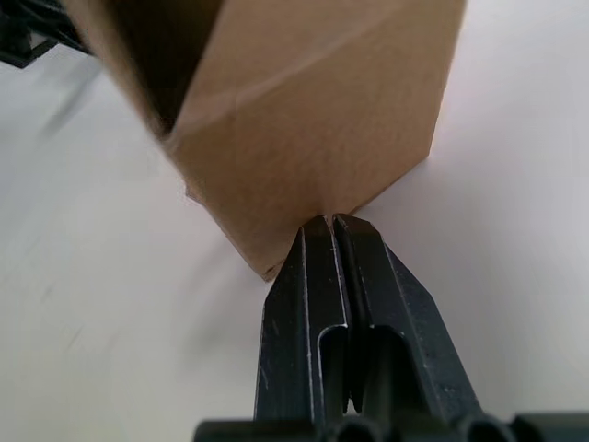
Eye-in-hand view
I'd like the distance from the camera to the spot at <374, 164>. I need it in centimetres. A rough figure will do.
10 centimetres

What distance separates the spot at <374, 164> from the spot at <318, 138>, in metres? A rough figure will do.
0.03 metres

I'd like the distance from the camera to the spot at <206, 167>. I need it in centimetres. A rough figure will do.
6 centimetres

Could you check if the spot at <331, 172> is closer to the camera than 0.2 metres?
Yes

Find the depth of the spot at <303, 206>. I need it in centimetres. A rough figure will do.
9 centimetres

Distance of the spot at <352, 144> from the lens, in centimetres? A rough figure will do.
8 centimetres

